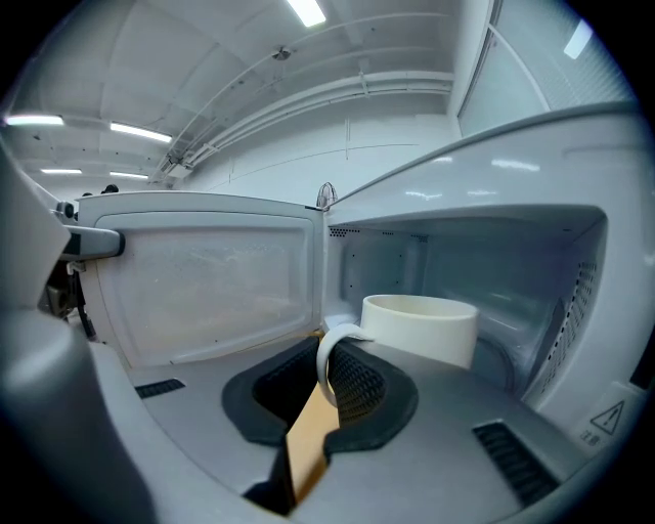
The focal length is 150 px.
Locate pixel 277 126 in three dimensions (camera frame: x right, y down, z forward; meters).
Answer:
(-0.813, -2.277, 2.167)

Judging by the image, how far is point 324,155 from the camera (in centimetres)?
190.4

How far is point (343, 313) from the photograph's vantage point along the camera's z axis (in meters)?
0.30

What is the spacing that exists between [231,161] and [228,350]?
3669 mm

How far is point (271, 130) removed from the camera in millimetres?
2219

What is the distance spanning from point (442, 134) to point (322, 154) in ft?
5.05

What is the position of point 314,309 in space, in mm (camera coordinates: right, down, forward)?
(-19, 100, 285)

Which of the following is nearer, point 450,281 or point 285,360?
point 285,360

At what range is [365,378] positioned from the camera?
0.218 feet

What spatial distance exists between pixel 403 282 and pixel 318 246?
247 mm

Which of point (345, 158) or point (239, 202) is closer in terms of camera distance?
point (239, 202)

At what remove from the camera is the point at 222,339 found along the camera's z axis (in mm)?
179

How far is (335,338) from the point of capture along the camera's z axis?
0.313ft

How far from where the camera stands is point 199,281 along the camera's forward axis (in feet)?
0.51

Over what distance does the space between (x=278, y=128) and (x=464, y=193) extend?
3150 mm

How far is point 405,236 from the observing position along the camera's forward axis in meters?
0.33

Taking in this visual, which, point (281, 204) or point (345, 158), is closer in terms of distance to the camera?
point (281, 204)
